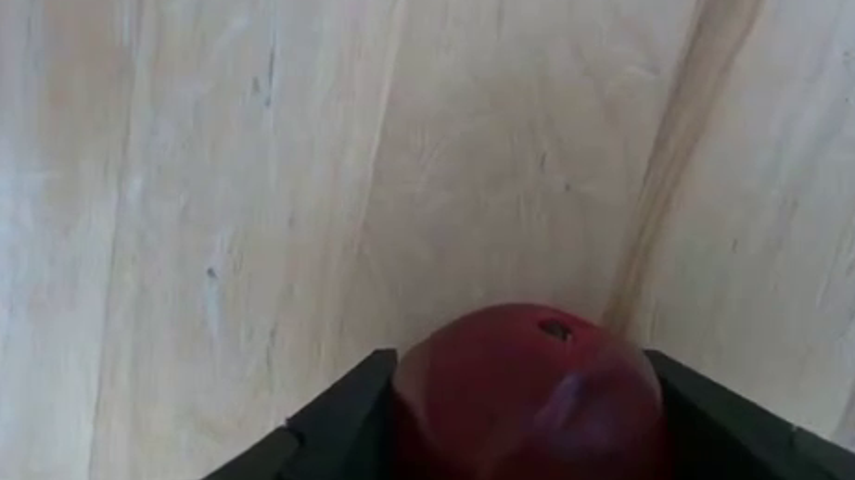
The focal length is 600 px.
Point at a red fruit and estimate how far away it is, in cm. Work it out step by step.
Position in the image: (531, 454)
Edges: (394, 449), (666, 449)
Apparent span = 666 − 394 = 272 px
Physical span ≈ 3.7 cm
Distance = focal length × physical span / apparent span = 600 × 3.7 / 272 = 8.2 cm
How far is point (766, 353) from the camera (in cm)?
10.7
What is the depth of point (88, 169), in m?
0.112
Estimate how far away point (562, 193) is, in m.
0.105
